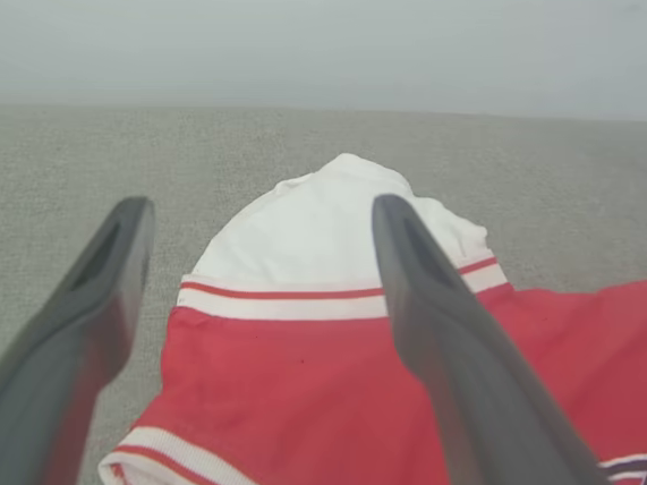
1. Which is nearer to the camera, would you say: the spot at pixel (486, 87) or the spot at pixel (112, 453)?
the spot at pixel (112, 453)
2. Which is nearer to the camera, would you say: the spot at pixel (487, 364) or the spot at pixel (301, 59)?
the spot at pixel (487, 364)
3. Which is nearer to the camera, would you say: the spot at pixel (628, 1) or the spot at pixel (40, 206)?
the spot at pixel (40, 206)
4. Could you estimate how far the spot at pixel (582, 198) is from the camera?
40.5 centimetres
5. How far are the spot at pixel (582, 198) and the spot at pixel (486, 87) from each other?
31.6 centimetres
